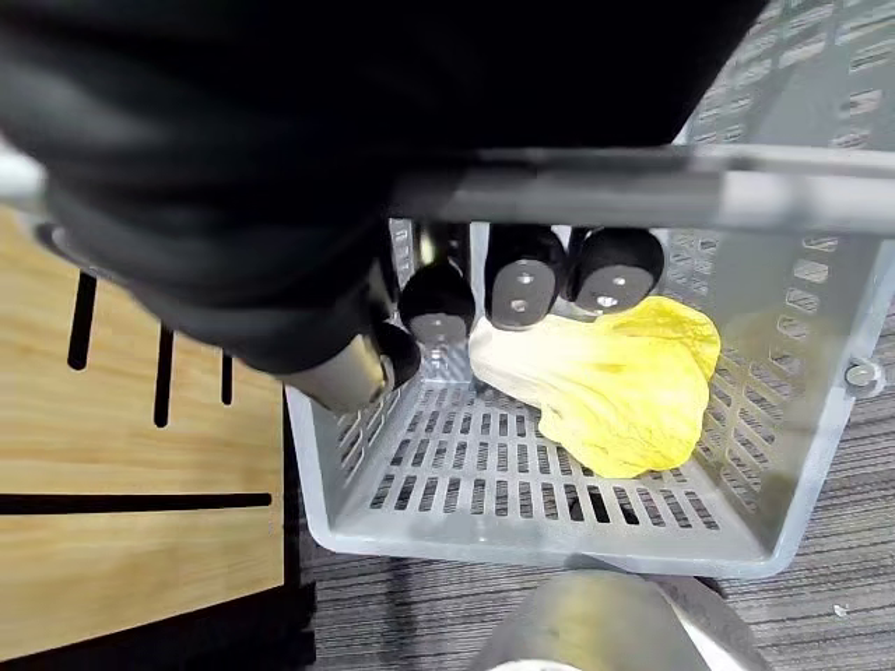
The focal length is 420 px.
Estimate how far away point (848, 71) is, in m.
0.17
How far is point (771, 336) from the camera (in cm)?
23.4
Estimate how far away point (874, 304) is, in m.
0.17
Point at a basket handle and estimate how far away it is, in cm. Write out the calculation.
Location: (670, 190)
Edges: (642, 227), (645, 149)
Apparent size = sqrt((645 - 642)^2 + (227 - 149)^2) = 78 px
Physical size: about 1.2 cm
Distance from the camera = focal length * physical size / apparent size = 420 * 1.2 / 78 = 6.5 cm
